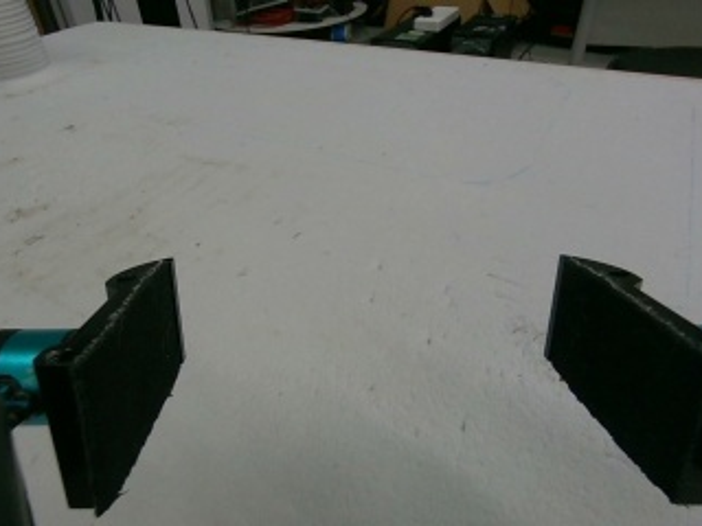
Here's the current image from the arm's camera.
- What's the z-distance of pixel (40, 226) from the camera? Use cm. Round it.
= 22
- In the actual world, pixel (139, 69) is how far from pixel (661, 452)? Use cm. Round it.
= 47
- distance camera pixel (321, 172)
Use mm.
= 258
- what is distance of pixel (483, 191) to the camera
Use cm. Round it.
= 24
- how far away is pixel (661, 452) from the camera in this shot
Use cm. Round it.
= 8
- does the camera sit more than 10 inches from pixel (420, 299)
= No
